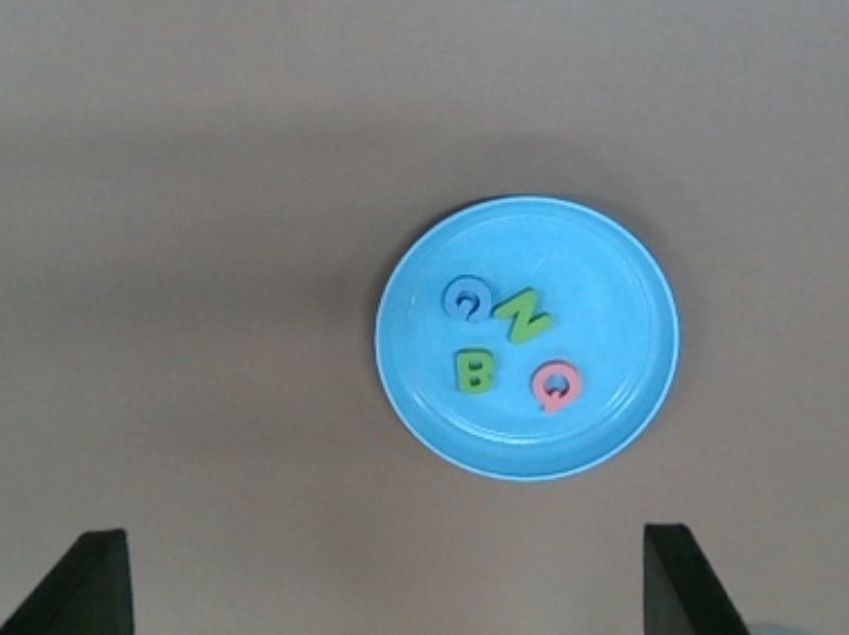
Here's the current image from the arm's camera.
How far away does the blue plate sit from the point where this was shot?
58.2 centimeters
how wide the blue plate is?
19.6 centimeters
